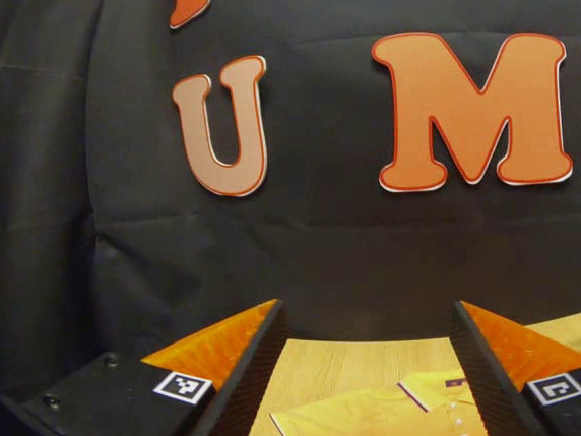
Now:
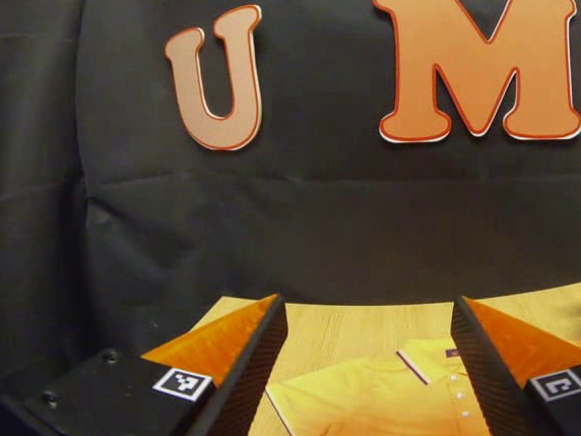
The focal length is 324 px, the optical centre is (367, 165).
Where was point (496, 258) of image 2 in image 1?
[493, 296]
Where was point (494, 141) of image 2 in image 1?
[488, 188]
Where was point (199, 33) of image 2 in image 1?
[206, 80]
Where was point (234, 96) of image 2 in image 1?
[240, 144]
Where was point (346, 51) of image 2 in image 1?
[347, 102]
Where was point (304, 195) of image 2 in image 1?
[308, 239]
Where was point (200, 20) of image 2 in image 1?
[207, 68]
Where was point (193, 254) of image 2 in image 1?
[200, 292]
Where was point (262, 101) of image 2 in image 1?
[267, 150]
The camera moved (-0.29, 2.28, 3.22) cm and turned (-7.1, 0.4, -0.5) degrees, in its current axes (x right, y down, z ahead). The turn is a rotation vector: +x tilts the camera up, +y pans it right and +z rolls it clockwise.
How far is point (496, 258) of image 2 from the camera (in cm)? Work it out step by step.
Match in image 1: (493, 296)
Lens distortion: too large to triangulate
Depth by eye ≈ 57.4 cm
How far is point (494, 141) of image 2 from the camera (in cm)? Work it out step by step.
Match in image 1: (488, 188)
Lens distortion: too large to triangulate
Depth by eye ≈ 52.4 cm
